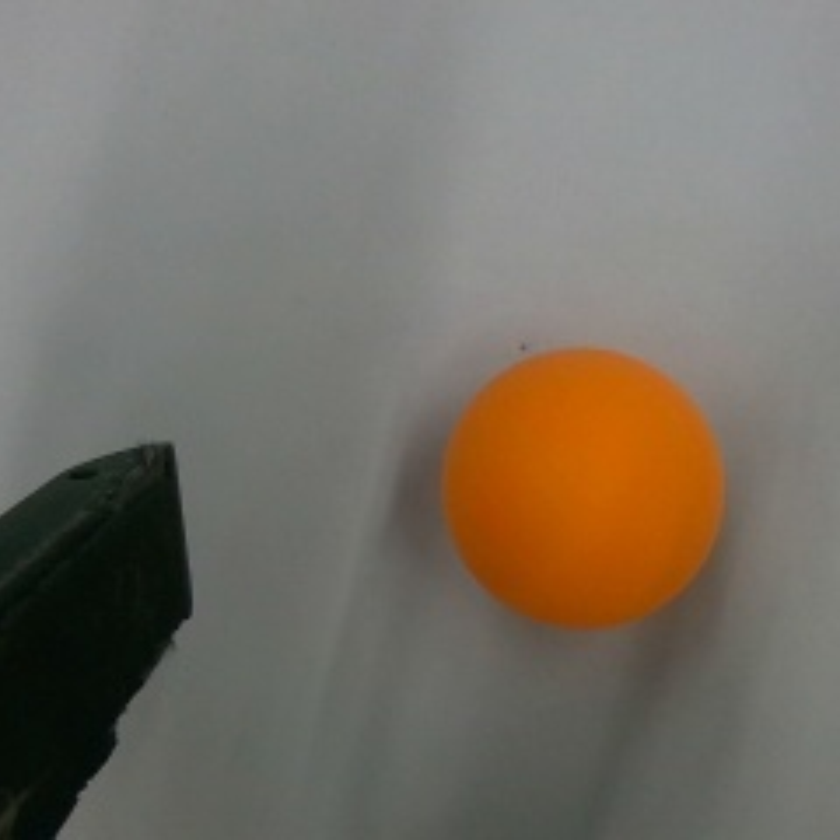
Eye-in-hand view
How far does the orange ball at (586,456) lie from the point of view of this shot?
A. 3.7 cm
B. 10.3 cm
C. 2.3 cm
D. 6.2 cm
Answer: B. 10.3 cm
How much is the width of the orange ball at (586,456)?
A. 4.1 cm
B. 8.5 cm
Answer: A. 4.1 cm
